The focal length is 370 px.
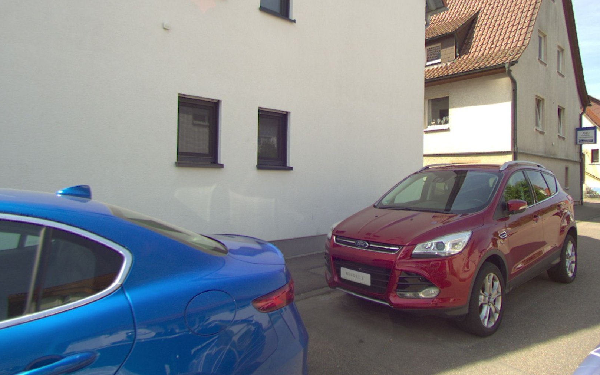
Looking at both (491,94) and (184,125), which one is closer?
(184,125)

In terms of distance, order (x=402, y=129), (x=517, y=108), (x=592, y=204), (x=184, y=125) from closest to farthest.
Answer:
(x=184, y=125) < (x=402, y=129) < (x=517, y=108) < (x=592, y=204)

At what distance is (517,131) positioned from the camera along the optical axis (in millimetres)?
12520

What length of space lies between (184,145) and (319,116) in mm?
2645

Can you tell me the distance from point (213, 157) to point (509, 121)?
11.3 metres

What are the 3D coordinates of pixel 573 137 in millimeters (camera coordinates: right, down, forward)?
(12941, -2272, 17106)

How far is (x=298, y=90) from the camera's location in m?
6.60

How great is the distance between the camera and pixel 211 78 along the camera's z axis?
5.51m

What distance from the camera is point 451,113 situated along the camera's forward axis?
563 inches

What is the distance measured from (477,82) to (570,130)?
705cm

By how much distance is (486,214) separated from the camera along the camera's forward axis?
12.3 ft

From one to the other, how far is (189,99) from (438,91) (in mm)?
12030

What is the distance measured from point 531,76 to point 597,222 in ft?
18.1

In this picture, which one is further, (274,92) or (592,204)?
(592,204)

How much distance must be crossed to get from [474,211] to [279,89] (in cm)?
383

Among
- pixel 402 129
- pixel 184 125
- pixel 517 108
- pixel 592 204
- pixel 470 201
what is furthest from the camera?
pixel 592 204

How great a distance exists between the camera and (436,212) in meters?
3.86

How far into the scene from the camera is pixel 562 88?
630 inches

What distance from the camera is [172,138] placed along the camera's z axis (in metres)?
5.17

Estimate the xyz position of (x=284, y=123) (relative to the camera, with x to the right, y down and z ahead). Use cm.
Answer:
(-28, -110, 653)

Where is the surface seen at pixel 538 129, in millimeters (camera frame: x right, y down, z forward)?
(9375, -2183, 14215)

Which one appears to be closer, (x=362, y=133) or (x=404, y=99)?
(x=362, y=133)

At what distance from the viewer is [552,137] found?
597 inches
